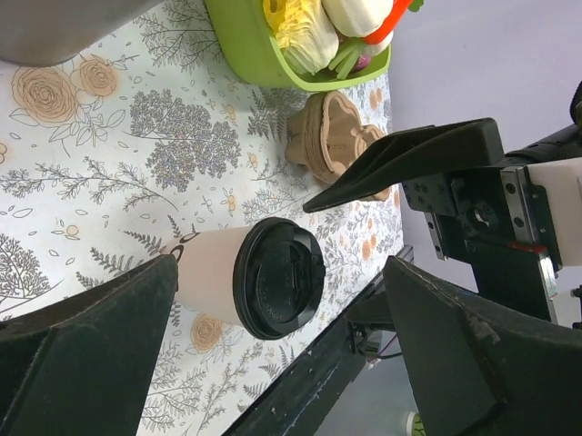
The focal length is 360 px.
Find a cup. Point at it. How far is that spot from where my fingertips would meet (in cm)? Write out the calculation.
Where the fingertips would meet: at (280, 264), depth ≈ 14.9 cm
Cup: at (255, 276), depth ≈ 23.3 cm
Forward = object depth − fingertip depth = 23.3 − 14.9 = 8.4 cm
Right of the fingertips ≈ -1.7 cm
Down from the fingertips ≈ 1.8 cm
Total distance = √(forward² + right² + down²) = √(8.4² + (-1.7)² + 1.8²) = 8.8 cm
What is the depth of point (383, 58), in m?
0.557
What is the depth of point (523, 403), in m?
0.066
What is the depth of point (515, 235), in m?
0.204
